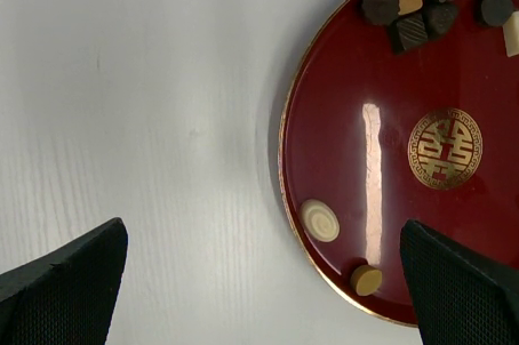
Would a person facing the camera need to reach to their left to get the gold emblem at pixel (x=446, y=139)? Yes.
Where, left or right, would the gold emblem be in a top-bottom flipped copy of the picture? Right.
